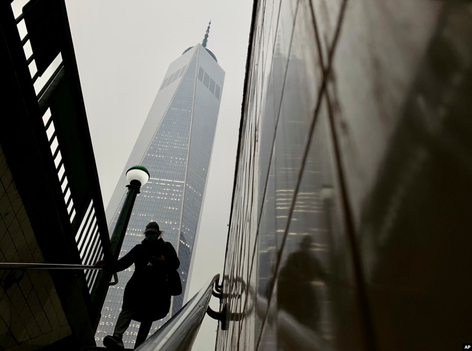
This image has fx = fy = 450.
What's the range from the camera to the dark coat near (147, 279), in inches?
Approx. 192.0 in

